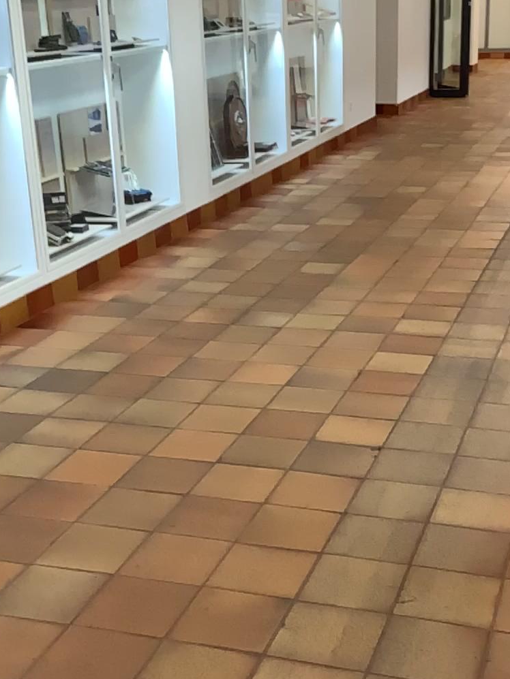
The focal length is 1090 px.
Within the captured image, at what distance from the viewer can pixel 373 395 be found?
4030 mm

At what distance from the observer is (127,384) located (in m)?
4.25

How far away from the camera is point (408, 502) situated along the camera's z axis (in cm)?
320

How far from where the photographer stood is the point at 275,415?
3889 mm

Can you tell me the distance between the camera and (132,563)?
292cm

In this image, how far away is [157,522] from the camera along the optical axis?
10.3 feet

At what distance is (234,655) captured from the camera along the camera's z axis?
251 cm
